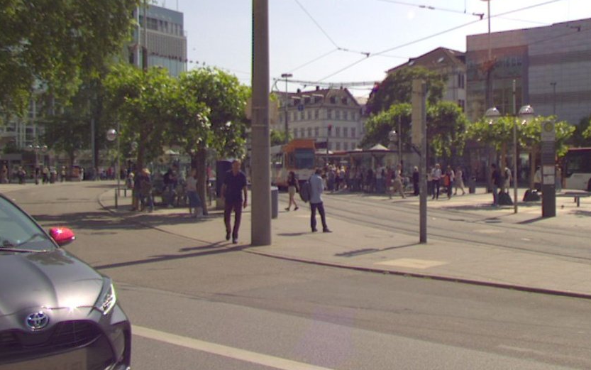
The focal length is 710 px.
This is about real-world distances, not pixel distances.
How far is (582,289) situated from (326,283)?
3864 millimetres

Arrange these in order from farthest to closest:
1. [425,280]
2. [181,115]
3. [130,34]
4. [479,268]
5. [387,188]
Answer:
[387,188], [130,34], [181,115], [479,268], [425,280]

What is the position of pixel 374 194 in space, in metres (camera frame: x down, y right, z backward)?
(0.58, 4.87, -42.79)

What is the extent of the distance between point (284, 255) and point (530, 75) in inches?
2323

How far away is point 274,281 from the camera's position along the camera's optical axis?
11518 mm

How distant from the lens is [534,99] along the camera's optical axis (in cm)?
6799

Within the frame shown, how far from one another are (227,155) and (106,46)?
14074 mm

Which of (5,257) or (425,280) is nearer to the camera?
(5,257)

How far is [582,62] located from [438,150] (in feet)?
86.0

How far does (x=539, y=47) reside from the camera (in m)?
67.5

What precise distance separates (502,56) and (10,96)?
4749cm

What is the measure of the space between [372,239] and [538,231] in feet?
19.9

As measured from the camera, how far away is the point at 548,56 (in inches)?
2640

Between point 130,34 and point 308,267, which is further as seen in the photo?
point 130,34

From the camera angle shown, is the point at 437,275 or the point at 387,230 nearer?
the point at 437,275

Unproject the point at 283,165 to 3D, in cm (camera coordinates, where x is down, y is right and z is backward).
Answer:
(-143, -82, -5107)

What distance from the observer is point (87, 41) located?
36.3 meters

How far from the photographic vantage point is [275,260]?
47.0 ft

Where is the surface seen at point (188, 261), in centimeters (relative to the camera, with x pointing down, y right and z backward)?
(148, -213, -1438)

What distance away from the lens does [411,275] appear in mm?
12060

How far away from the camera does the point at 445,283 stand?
11.1 metres

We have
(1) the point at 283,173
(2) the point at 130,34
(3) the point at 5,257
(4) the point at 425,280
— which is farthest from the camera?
(1) the point at 283,173

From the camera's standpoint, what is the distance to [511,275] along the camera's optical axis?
11911 millimetres
